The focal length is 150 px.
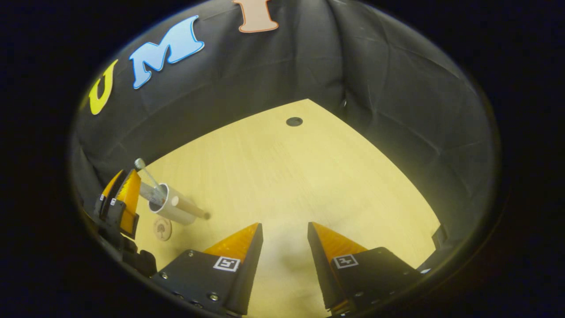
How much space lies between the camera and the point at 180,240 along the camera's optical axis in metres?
0.23

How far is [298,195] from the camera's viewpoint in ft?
0.93

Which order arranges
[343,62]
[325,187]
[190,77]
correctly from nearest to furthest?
[325,187]
[190,77]
[343,62]

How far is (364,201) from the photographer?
0.24 m

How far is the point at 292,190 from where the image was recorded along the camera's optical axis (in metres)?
0.29

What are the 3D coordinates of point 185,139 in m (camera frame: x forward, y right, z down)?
(0.505, -0.428, -0.113)

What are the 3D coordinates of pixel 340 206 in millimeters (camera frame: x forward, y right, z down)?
(248, 111, 98)

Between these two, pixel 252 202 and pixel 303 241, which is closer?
pixel 303 241

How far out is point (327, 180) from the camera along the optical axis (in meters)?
0.29

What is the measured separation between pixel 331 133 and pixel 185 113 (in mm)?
547

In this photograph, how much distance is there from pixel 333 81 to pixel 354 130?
371 mm

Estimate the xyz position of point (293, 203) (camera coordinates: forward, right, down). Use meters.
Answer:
(0.274, 0.021, 0.093)

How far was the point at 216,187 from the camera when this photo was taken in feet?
1.07

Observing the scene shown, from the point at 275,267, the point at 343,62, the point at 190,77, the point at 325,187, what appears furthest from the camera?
the point at 343,62

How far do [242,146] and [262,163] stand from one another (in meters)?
0.11

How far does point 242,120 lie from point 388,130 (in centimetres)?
57.8

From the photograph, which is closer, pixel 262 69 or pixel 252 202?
pixel 252 202

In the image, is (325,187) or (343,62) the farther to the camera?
(343,62)

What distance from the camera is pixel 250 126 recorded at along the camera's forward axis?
0.49 m

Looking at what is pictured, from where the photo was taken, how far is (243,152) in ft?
1.31

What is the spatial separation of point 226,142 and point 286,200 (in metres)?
0.31

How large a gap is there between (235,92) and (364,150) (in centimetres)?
51.5

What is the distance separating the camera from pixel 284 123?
46.7 cm
